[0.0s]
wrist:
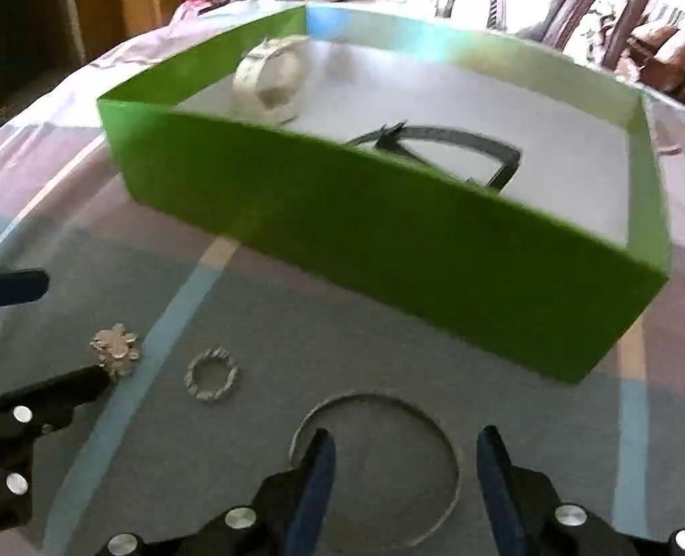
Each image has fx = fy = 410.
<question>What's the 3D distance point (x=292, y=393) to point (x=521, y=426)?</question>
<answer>About 91 millimetres.</answer>
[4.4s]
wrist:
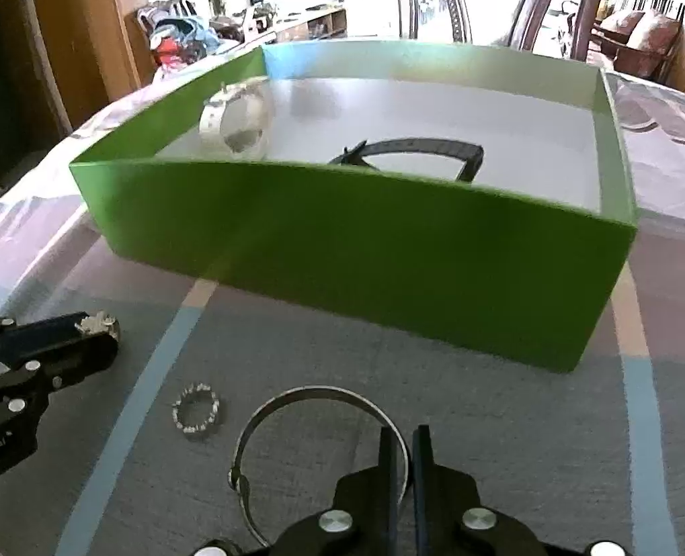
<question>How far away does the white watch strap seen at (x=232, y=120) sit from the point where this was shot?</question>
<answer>About 272 millimetres.</answer>
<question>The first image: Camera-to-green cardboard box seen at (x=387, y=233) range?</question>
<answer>About 149 millimetres.</answer>
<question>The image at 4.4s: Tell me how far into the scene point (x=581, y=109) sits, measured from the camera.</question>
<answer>About 241 millimetres.</answer>
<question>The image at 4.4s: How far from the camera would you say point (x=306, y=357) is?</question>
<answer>About 170 millimetres.</answer>
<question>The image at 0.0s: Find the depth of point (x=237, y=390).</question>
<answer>About 157 millimetres.</answer>
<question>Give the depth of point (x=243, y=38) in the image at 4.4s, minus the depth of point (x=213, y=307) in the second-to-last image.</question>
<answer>2744 millimetres.</answer>
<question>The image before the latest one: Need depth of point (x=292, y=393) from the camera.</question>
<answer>About 156 millimetres.</answer>
